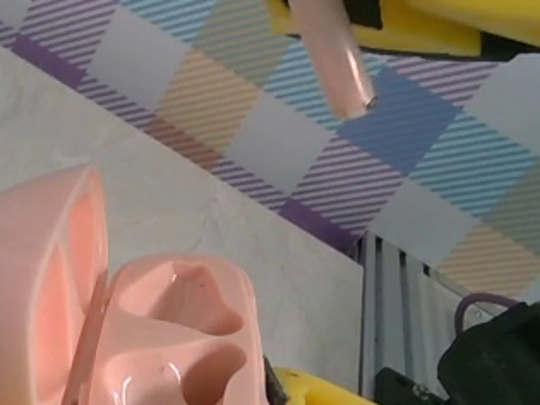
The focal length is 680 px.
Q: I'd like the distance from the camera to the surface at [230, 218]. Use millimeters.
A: 623
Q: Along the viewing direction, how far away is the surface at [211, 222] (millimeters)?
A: 604
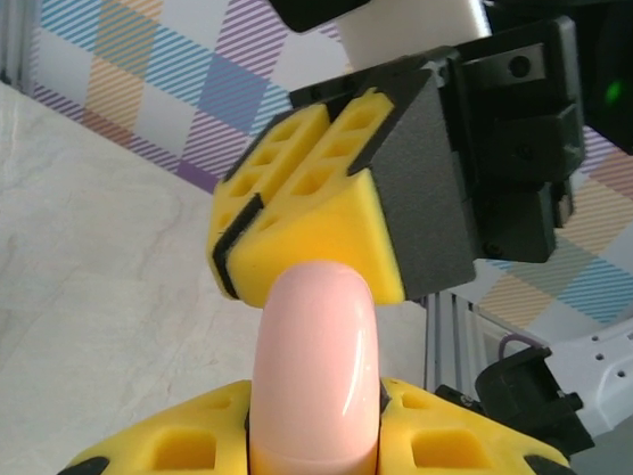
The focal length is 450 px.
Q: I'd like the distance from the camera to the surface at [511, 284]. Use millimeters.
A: 688
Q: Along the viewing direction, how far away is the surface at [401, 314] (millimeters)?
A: 611
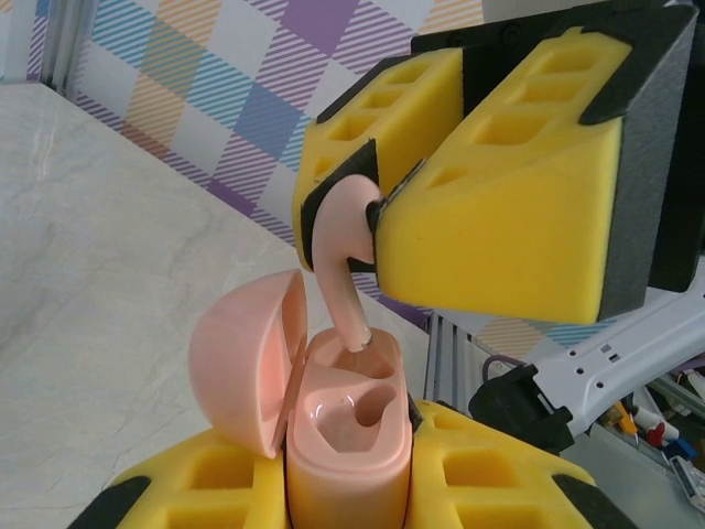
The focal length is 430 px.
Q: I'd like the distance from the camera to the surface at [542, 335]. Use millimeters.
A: 722
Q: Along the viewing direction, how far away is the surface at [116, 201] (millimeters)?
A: 530
